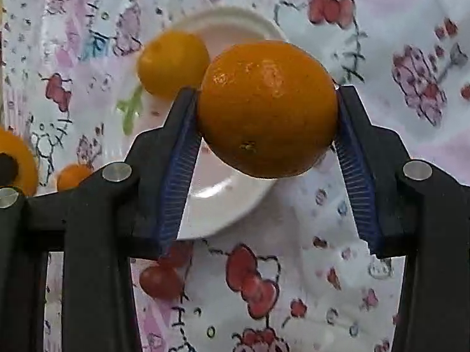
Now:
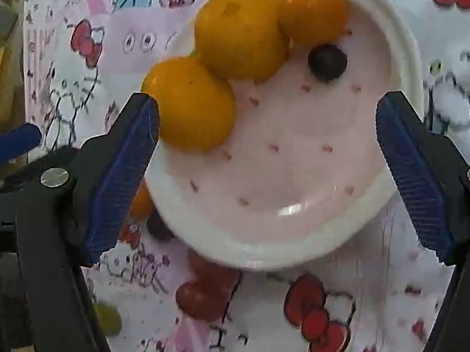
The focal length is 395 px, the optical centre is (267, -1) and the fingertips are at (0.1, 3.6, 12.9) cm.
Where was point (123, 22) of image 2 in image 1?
[86, 71]
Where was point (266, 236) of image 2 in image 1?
[205, 212]
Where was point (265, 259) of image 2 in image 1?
[202, 229]
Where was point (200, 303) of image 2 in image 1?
[157, 284]
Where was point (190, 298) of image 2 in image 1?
[149, 280]
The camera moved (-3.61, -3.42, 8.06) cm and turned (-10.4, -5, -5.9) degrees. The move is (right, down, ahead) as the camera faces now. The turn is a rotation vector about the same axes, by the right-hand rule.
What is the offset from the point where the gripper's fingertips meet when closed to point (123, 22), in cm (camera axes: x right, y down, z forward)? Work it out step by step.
In image 1: (86, 71)
Lens distortion: too large to triangulate
Depth by eye: about 33.8 cm
Right of the camera: about -12.9 cm
Down from the camera: about 2.1 cm
From the fingertips = (right, down, depth) - fingertips = (-12.9, 2.1, 33.8) - (0.1, 3.6, 12.9) = (-13.0, -1.5, 20.9) cm
Between the fingers? no
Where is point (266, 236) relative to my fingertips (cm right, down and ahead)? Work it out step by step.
In image 1: (205, 212)
Lens distortion: significant, but it mostly cancels in the depth
With the camera's turn undone = (205, 212) rotated by (10.4, 5, 5.9) degrees = (227, 120)
Parallax in y = 120 - 236 = -116 px
Pixels from centre = 120 - (-1) = 121 px
Depth = (focal length * move down - pixels from centre * move ahead) / parallax = (395 * (-3.42) - 121 * 8.06) / (-116) = (-1350.9 - 975.26) / (-116) = -2326.16 / (-116) = 20.1 cm
Right of the camera: about 0.0 cm
Down from the camera: about 13.9 cm
From the fingertips = (right, down, depth) - fingertips = (0.0, 13.9, 20.1) - (0.1, 3.6, 12.9) = (-0.1, 10.3, 7.2) cm
Between the fingers? no
